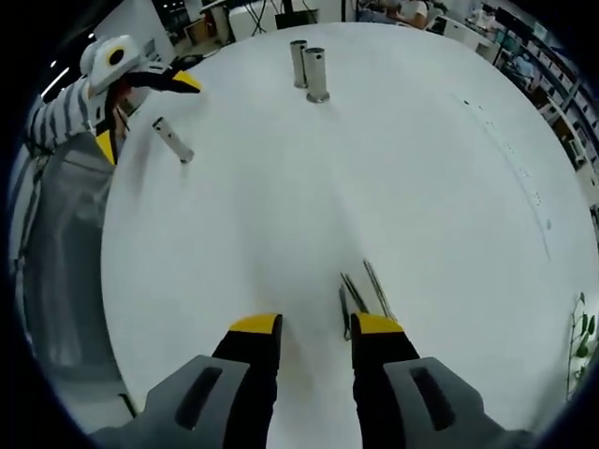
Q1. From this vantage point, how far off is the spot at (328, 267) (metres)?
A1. 0.135

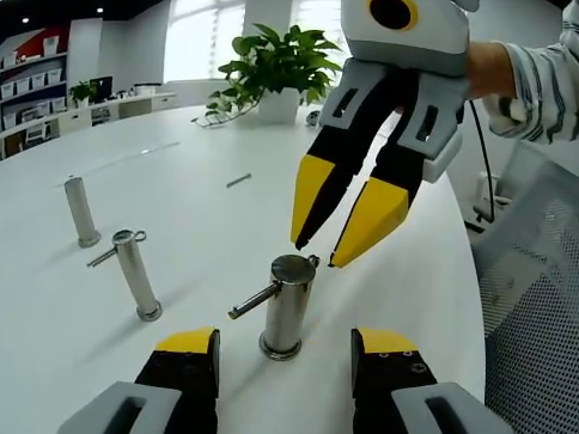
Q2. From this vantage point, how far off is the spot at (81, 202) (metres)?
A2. 0.171

